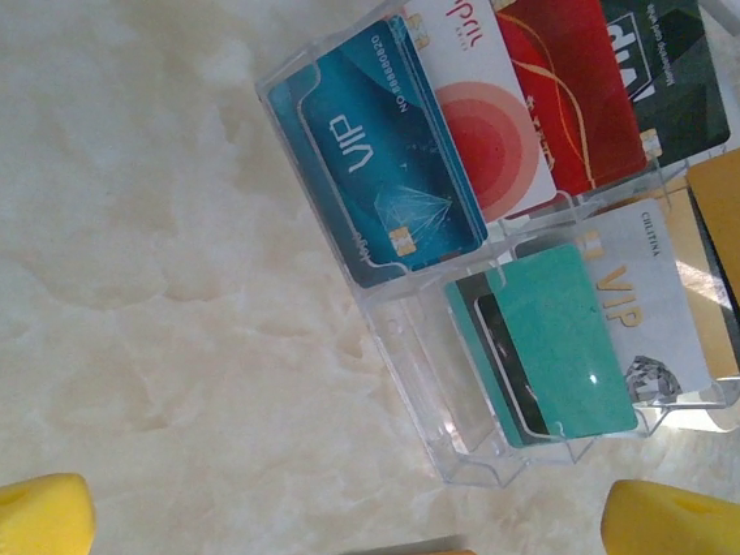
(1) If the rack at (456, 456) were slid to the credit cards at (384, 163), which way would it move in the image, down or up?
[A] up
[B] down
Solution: A
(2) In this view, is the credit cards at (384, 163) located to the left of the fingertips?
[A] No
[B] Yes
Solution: A
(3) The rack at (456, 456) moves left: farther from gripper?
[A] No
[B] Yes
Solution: A
